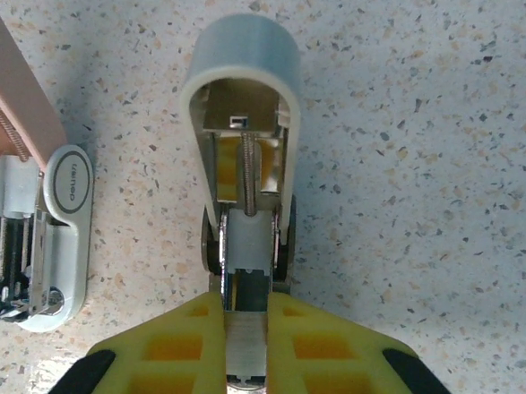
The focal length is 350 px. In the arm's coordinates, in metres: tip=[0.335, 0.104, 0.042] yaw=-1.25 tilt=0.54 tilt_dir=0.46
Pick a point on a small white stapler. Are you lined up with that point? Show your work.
Small white stapler: at (56, 224)
Where the gripper would land: (249, 303)
Gap right in the image ≈ -0.068 m
Gap up in the image ≈ 0.024 m
Image right, in the arm's axes = (cos(yaw), sin(yaw)) = (cos(-1.25), sin(-1.25)) = (0.315, -0.949)
Image up, in the arm's axes = (-sin(yaw), cos(yaw)) = (0.949, 0.315)
Move = gap right × image right + gap up × image up = -0.068 × (0.315, -0.949) + 0.024 × (0.949, 0.315) = (0.001, 0.072) m
New position = tip + move = (0.335, 0.104) + (0.001, 0.072) = (0.336, 0.176) m
Length of the move = √(0.001² + 0.072²) = 0.072 m
Lined up (within 0.02 m)? 0.072 ≥ 0.02, so no
